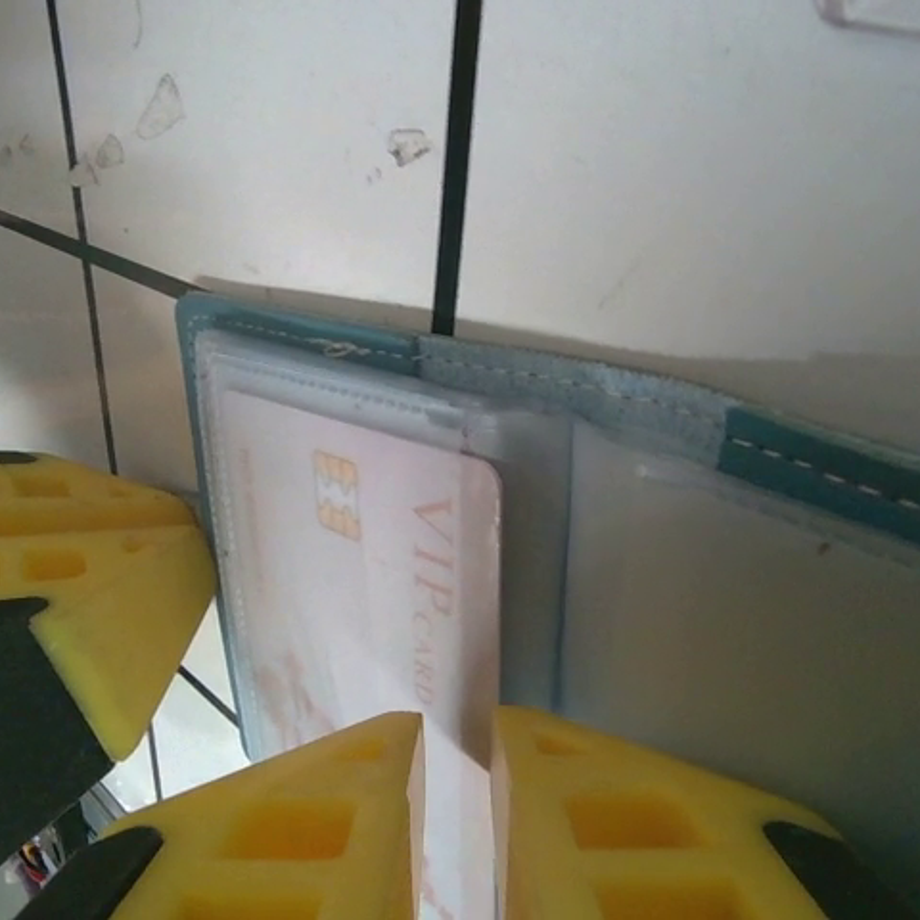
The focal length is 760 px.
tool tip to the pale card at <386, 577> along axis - 1.8 centimeters
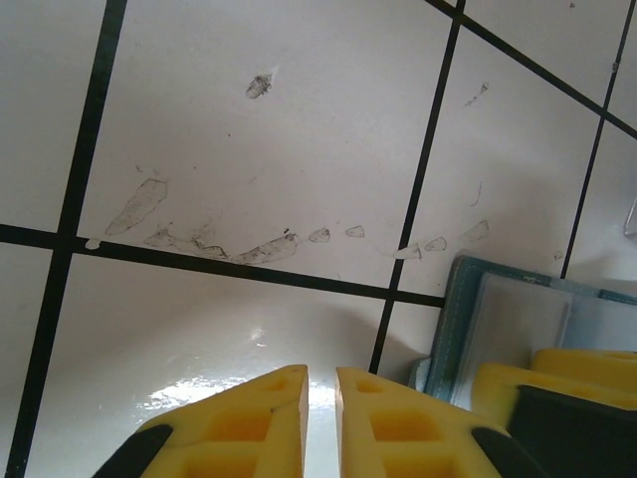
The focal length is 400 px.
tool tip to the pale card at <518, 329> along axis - 6.4 centimeters
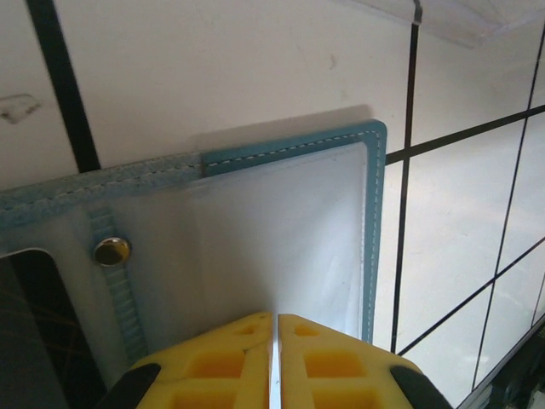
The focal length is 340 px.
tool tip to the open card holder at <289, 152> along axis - 1.7 centimeters
